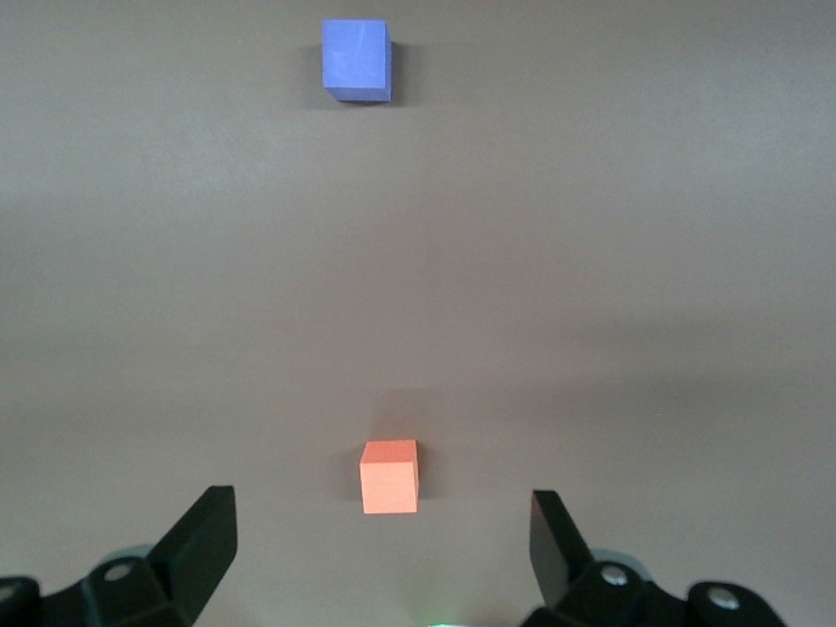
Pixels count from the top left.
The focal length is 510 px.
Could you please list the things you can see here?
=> I can see a blue block, an orange block, two black gripper fingers and a sliver of something bright green at the bottom edge.
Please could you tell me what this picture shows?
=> It shows a blue block and an orange block on a plain grey surface, with open black gripper fingers at the lower corners.
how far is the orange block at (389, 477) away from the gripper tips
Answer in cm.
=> Roughly 42.3cm.
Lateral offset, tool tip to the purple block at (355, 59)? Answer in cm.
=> Left: 4.8cm.
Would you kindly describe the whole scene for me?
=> Two blocks sit well apart on a plain grey surface, a blue one near the top and a light orange one lower down, each with soft shadows around it. The black fingers of a gripper reach in from the bottom left and bottom right corners. A small bit of something bright green just shows at the bottom edge.
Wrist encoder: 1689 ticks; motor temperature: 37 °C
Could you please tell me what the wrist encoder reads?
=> The wrist encoder reads 1689 ticks.
